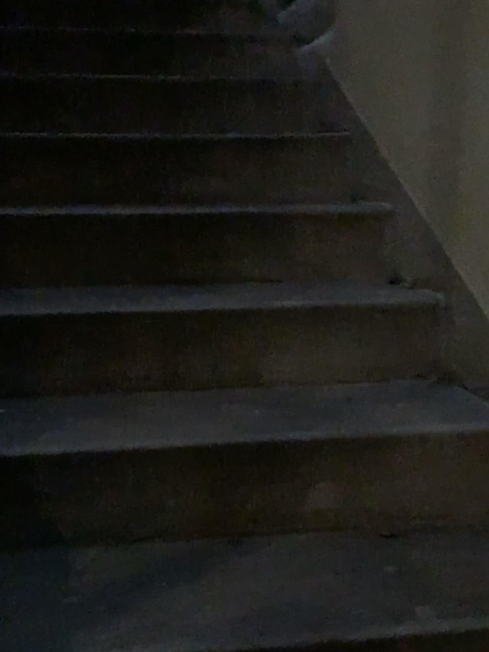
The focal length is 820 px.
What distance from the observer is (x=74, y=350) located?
5.32ft

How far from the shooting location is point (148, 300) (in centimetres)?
172

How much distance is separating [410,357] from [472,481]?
14.0 inches

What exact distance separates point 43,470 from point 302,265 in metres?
0.90

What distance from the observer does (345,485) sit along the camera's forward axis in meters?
1.44

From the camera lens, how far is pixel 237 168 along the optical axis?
7.47ft

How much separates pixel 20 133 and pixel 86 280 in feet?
2.02

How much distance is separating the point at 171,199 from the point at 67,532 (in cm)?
101

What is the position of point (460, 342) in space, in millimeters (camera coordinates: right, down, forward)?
(443, 34, 1714)

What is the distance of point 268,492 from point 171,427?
20 centimetres

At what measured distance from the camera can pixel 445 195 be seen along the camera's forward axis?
1.78 m

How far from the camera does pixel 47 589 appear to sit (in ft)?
3.97

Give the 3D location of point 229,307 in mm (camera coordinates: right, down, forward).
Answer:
(-32, -38, 1704)

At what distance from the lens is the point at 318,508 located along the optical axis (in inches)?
56.2

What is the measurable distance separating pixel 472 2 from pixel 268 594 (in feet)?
3.82

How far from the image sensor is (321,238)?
80.6 inches

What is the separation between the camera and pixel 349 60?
2.38 meters

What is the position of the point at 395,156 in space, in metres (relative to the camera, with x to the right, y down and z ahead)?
(0.37, -0.42, 2.06)
